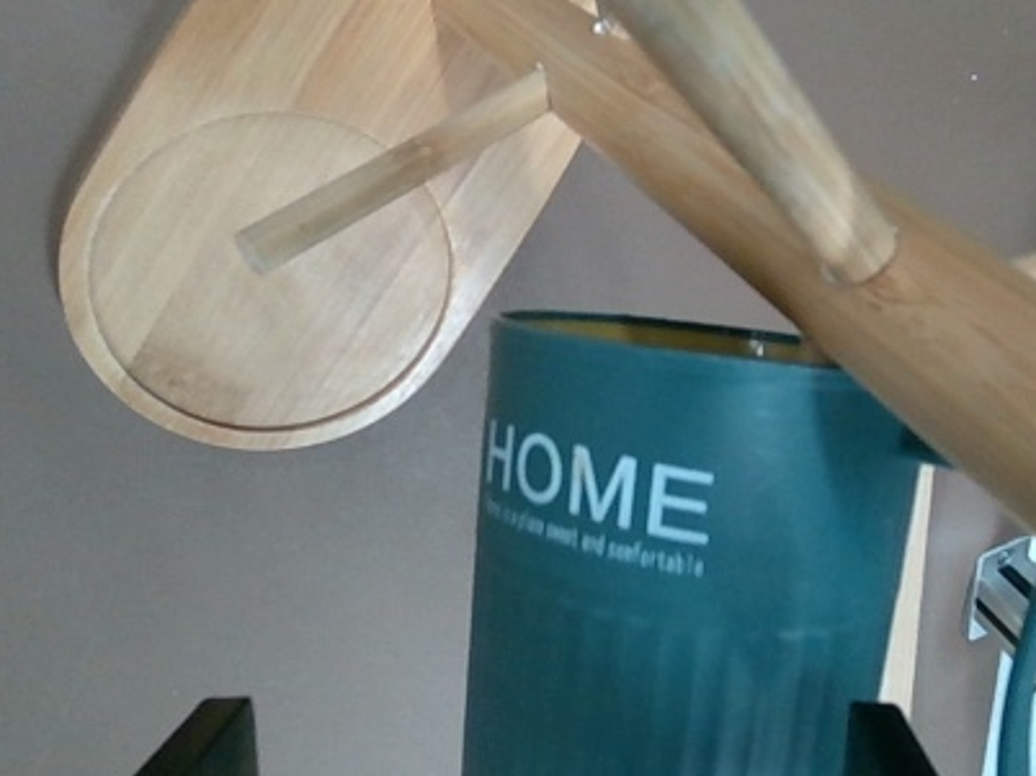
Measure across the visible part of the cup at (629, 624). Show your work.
Real size ≈ 7.1 cm
Opposite edges: (471, 609), (882, 648)
Size in the image = √((882 − 471)² + (648 − 609)²) = 413 px
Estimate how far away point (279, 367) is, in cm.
36.3
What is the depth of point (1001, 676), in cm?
70.9
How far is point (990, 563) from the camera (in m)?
0.619
